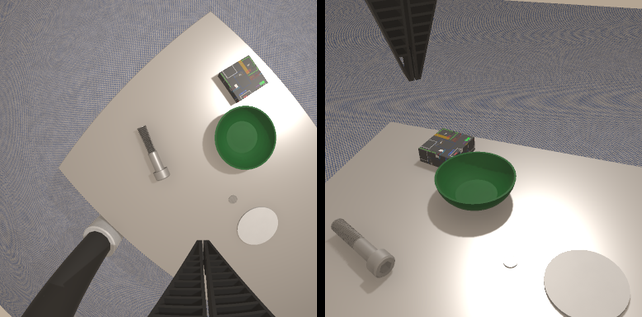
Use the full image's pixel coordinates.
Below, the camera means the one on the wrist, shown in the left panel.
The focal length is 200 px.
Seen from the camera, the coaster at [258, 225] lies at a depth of 403 millimetres.
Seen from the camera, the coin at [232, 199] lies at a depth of 406 millimetres.
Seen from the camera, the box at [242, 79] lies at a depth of 342 millimetres.
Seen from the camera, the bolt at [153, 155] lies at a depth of 397 millimetres.
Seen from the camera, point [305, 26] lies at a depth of 1008 millimetres.
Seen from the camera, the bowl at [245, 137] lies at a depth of 381 millimetres.
